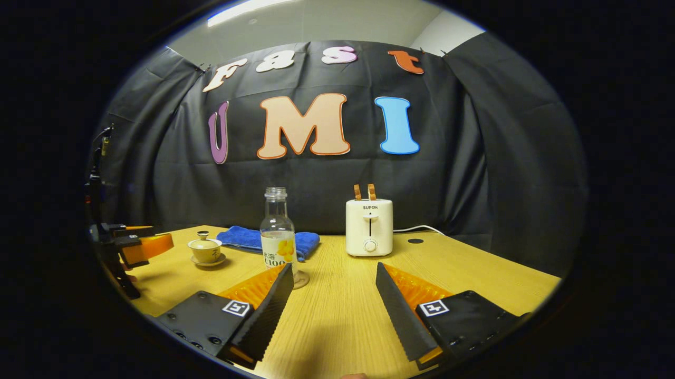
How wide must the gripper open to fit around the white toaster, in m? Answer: 0.13
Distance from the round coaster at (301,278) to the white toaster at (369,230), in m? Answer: 0.22
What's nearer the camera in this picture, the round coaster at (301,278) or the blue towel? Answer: round coaster
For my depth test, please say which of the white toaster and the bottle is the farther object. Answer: white toaster
